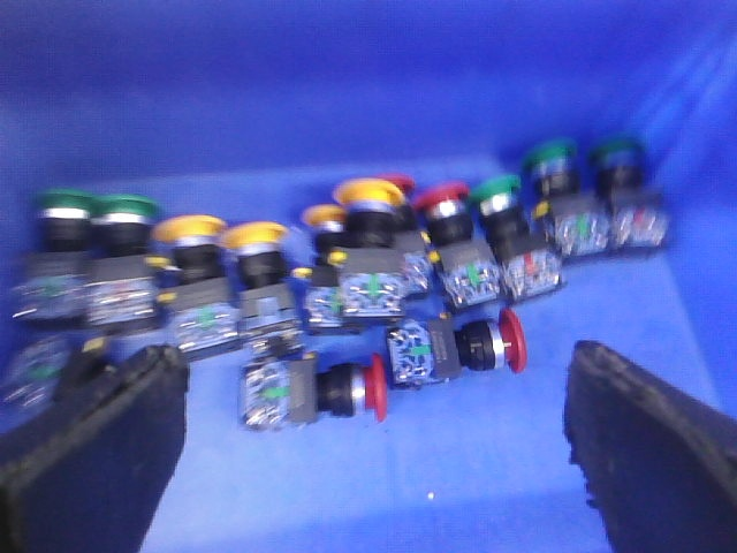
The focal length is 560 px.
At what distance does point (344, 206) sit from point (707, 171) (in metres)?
0.213

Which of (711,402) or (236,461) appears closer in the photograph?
(236,461)

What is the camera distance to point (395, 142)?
14.28 inches

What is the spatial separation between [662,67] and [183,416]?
1.109 ft

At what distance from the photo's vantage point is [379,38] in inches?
11.11

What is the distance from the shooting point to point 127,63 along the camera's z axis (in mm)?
275

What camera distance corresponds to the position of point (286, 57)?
285mm

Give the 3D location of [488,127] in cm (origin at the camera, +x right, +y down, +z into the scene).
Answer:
(7.6, -7.9, 36.2)

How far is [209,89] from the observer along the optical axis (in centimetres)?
29.7

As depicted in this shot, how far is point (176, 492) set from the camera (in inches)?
12.16

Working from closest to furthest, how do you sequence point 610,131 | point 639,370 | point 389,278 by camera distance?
point 639,370 → point 389,278 → point 610,131

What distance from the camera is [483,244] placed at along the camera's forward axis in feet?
1.119

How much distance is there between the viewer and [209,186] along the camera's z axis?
367 mm

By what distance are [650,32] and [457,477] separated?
26.5cm

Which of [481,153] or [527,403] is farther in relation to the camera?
[481,153]

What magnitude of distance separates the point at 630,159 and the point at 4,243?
1.235 feet

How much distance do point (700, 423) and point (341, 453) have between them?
0.269 meters

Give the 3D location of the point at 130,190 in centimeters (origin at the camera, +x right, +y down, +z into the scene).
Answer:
(-15.1, -3.8, 35.9)

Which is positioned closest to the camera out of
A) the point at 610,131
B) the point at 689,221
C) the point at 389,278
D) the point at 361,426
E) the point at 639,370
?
the point at 639,370

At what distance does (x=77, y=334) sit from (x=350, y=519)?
0.178 meters

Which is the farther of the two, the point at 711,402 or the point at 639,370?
the point at 711,402

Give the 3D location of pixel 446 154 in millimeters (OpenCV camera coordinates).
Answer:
(52, -65, 383)

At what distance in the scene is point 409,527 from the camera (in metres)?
0.308
